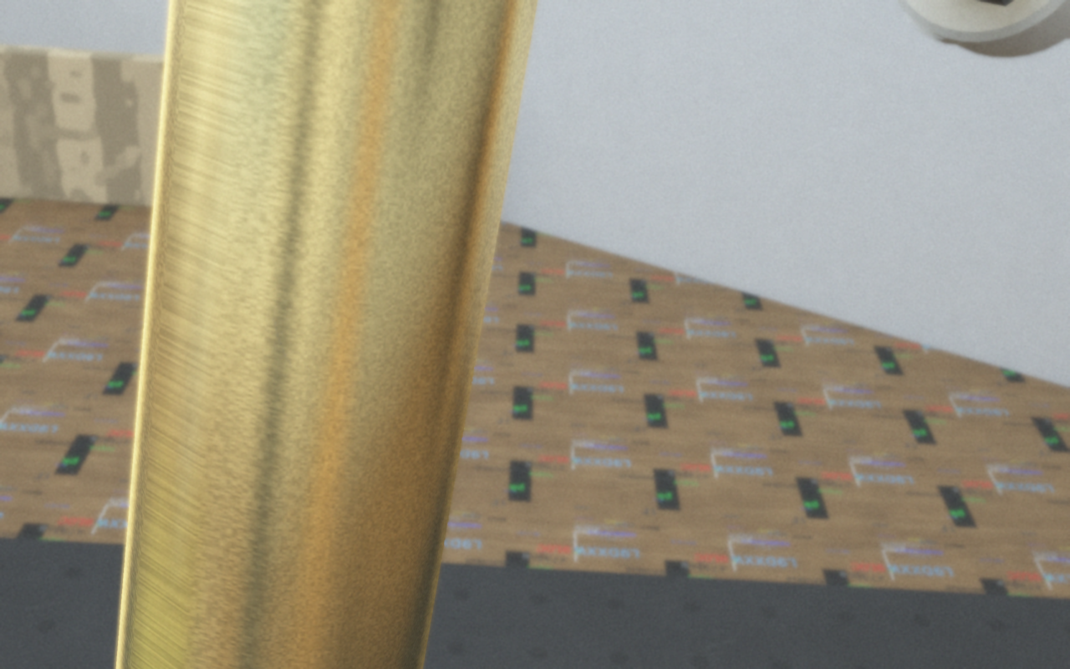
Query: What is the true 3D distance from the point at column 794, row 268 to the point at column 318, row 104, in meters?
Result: Roughly 2.59 m
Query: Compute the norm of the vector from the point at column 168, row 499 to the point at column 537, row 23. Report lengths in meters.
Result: Roughly 2.67 m
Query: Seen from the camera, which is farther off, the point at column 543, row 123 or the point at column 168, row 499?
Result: The point at column 543, row 123
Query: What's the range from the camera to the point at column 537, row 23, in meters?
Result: Roughly 2.75 m
